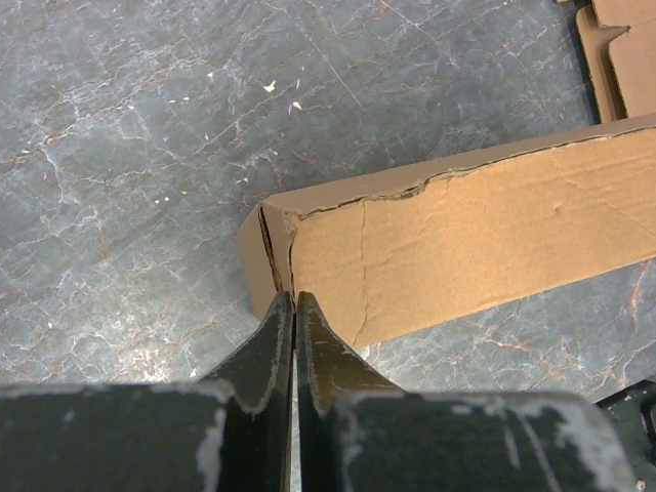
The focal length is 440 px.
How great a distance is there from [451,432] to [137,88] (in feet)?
1.146

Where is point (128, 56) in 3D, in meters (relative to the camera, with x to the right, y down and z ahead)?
(-0.148, -0.140, 0.318)

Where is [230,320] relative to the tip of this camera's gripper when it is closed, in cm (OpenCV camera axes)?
(-6.4, 3.8, 18.5)

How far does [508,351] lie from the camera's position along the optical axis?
1.292 feet

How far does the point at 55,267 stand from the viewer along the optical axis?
0.994 feet

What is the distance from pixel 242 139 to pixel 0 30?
184mm

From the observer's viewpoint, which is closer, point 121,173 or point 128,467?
point 128,467

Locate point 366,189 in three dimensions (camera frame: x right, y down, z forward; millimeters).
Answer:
(15, -22, 177)

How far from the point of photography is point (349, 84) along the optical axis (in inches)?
14.21

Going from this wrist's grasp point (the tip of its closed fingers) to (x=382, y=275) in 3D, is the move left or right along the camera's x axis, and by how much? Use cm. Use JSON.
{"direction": "right", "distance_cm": 3.2}

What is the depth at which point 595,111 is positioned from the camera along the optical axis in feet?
1.380

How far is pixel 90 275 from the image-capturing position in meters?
0.309

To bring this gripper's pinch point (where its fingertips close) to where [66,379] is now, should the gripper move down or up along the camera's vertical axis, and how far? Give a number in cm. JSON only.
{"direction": "down", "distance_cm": 7.7}

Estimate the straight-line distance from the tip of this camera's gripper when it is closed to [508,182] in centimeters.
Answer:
10.1

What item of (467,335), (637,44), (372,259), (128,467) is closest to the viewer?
(128,467)

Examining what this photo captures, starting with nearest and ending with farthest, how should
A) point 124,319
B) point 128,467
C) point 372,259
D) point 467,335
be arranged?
point 128,467 < point 372,259 < point 124,319 < point 467,335

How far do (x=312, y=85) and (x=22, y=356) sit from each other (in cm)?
29.4

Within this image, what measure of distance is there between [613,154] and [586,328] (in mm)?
271

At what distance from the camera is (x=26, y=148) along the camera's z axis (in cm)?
29.9

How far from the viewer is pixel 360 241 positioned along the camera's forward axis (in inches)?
6.52

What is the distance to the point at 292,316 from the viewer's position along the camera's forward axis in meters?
0.120

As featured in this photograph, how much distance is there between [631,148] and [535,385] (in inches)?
10.47

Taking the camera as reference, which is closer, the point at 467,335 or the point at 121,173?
the point at 121,173

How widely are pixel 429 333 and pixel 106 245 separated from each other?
0.264m

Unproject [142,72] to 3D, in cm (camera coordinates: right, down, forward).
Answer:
(-13.8, -12.9, 32.0)

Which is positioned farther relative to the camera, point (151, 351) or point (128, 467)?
point (151, 351)

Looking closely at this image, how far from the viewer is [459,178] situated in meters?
0.177
